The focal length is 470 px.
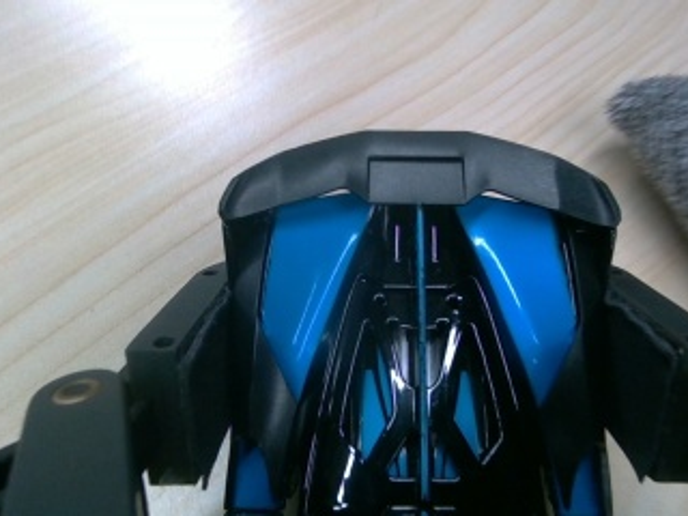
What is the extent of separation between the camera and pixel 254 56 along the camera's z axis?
170 mm

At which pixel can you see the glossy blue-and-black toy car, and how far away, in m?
[420, 312], 0.074 m

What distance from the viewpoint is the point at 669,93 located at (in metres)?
0.13

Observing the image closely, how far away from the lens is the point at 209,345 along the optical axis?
7.2cm

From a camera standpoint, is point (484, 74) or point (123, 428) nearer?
point (123, 428)

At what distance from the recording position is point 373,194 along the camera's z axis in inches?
2.92

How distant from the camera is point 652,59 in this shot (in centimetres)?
17.0

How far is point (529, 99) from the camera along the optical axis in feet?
0.53

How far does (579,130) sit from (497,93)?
0.03m

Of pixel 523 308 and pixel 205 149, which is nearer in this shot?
pixel 523 308

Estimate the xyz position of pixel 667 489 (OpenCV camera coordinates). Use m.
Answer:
(0.068, 0.048, 0.094)

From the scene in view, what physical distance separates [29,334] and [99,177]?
0.05 m

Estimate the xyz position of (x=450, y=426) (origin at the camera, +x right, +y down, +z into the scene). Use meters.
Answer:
(0.017, 0.026, 0.072)

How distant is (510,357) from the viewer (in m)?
0.07

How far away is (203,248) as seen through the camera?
13.6 cm

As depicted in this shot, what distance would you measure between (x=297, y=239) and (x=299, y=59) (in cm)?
11.8

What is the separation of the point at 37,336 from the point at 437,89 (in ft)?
0.47

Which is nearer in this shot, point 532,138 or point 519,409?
point 519,409
